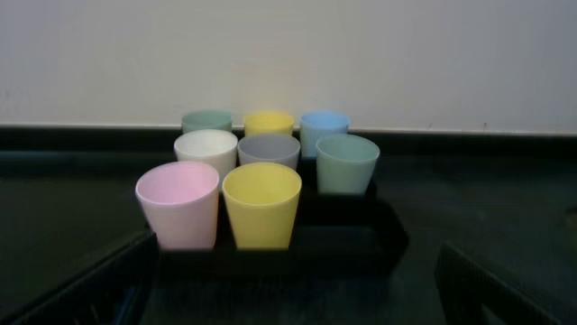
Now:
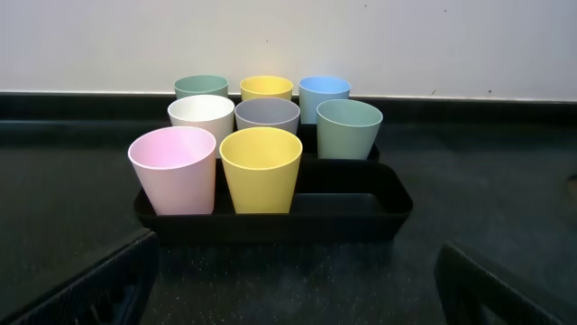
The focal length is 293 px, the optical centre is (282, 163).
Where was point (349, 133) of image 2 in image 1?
[347, 169]
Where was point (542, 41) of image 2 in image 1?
[531, 78]
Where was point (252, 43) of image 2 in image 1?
[256, 81]
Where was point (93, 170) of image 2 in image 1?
[100, 201]
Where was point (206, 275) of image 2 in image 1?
[207, 310]
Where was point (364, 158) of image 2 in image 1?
[362, 193]
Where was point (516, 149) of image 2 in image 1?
[513, 182]
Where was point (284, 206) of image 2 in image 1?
[284, 241]
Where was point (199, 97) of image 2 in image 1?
[204, 131]
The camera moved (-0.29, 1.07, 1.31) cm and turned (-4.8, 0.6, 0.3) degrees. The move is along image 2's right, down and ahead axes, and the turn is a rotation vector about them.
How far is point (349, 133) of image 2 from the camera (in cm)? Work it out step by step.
In image 1: (347, 169)
Lens distortion: small
Without the rotation = (347, 169) rotated by (4.8, -0.6, -0.3) degrees = (344, 144)
Shift in y = 144 - 133 = 11 px
Pixels from centre = 144 - 163 = -19 px
Depth = (focal length · move down - pixels from centre · move ahead) / shift = (293 · 1.07 - (-19) · 1.31) / 11 = (313.51 - (-24.89)) / 11 = 338.4 / 11 = 30.8 cm
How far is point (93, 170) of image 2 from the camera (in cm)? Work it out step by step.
In image 1: (100, 201)
Lens distortion: small
Without the rotation = (100, 201) rotated by (4.8, -0.6, -0.3) degrees = (97, 177)
Shift in y = 177 - 170 = 7 px, too small to triangulate
Estimated depth ≈ 37.5 cm
